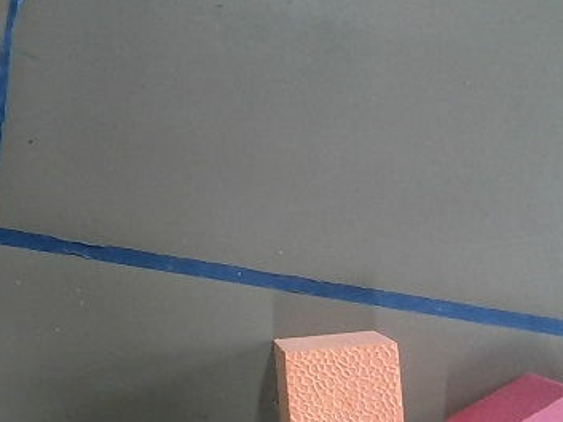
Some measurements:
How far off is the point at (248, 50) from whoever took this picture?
44.3 centimetres.
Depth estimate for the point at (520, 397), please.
41.9 centimetres.
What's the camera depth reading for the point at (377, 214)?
44.5 centimetres.
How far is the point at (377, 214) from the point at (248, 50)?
12.4 centimetres.
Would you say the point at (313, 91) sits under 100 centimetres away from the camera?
Yes.
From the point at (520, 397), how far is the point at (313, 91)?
21.4 centimetres.
